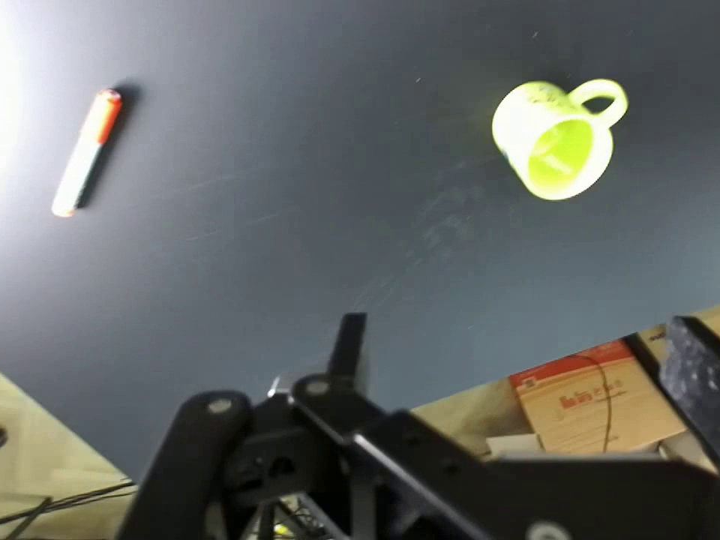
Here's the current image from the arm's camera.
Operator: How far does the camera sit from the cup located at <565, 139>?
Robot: 0.556 m.
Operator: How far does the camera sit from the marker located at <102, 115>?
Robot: 0.489 m.
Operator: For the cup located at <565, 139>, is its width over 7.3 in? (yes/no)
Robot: No.
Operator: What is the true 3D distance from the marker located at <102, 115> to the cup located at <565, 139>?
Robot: 0.435 m.
